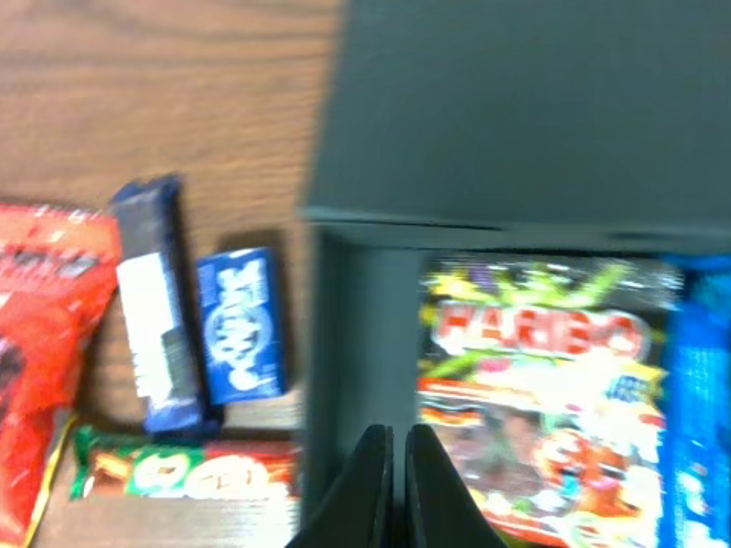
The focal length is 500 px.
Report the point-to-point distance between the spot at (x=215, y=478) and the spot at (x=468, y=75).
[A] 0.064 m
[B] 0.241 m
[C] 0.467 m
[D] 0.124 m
B
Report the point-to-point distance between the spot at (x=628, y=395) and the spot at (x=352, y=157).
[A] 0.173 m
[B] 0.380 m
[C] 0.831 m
A
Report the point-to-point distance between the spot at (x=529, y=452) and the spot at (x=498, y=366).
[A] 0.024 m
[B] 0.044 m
B
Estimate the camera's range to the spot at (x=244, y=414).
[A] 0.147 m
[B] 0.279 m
B
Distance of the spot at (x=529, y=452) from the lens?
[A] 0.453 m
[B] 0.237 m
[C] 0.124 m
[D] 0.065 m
B
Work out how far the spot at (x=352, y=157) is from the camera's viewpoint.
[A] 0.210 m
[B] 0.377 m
A
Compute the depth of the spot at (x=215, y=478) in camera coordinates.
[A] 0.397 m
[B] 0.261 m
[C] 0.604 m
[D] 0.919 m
B
